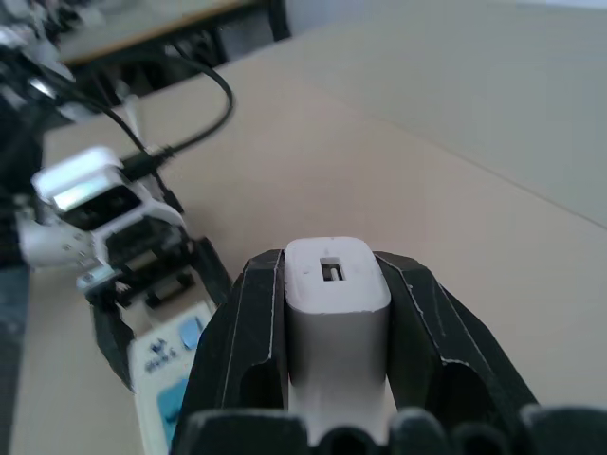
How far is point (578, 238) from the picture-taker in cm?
26.0

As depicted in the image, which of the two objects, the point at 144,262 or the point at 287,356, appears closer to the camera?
the point at 287,356

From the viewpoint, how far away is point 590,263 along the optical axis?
245 millimetres

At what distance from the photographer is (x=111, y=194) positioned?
218 mm

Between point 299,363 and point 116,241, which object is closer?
point 299,363

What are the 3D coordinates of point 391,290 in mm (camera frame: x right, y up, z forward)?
(19, -13, 78)

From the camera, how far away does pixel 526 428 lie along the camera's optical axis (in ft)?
0.159

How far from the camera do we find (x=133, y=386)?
0.690 ft

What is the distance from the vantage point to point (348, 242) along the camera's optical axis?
94 mm

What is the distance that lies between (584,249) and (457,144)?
154 mm

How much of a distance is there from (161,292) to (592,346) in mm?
286

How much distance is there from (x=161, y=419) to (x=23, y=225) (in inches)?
8.15

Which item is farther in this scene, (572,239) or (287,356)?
(572,239)

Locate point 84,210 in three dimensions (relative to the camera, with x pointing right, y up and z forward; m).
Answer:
(-0.125, 0.010, 0.217)

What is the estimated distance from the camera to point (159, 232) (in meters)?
0.246

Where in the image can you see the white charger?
[337, 314]

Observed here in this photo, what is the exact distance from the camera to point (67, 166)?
0.212 metres

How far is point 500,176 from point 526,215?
0.050 metres
